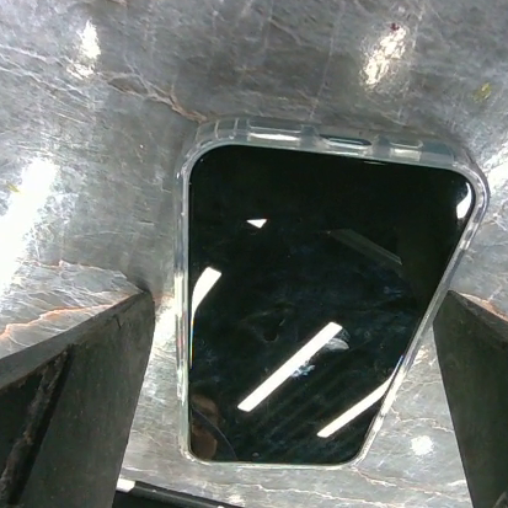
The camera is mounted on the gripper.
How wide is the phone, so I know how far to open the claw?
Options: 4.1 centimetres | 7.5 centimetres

7.5 centimetres

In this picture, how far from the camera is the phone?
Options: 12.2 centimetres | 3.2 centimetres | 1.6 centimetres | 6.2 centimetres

12.2 centimetres

